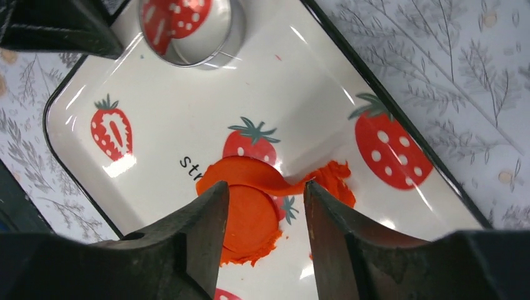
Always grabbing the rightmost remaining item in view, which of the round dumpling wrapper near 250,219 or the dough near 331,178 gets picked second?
the round dumpling wrapper

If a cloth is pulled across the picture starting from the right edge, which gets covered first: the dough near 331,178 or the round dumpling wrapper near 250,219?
the dough

